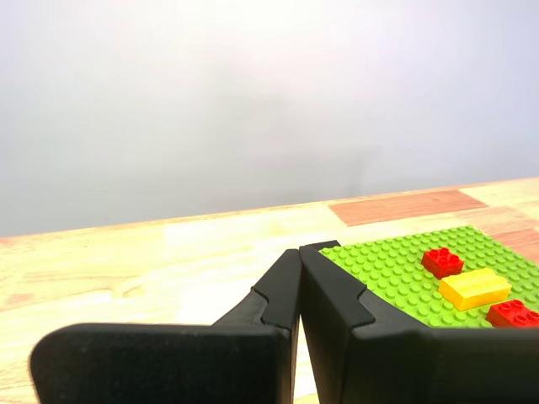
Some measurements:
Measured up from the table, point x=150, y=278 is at 0.000 m.
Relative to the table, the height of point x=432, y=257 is 0.020 m.
